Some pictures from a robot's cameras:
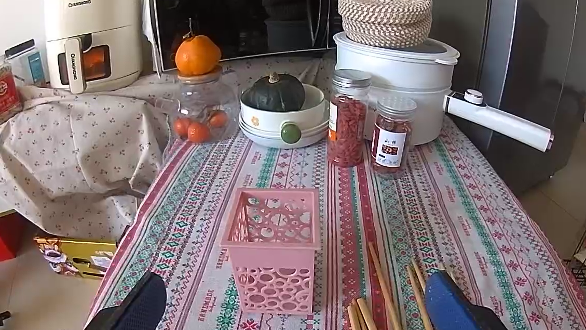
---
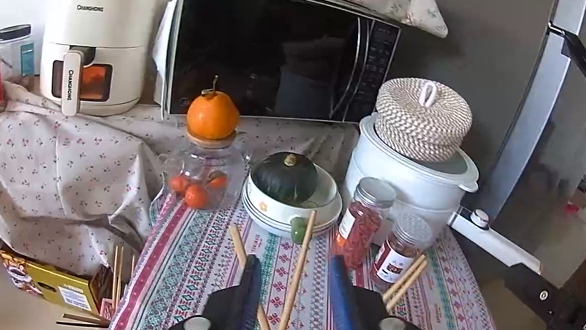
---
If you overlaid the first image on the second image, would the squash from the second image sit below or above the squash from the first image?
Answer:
Below
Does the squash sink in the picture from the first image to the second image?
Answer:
Yes
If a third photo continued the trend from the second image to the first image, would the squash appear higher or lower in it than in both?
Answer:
Higher
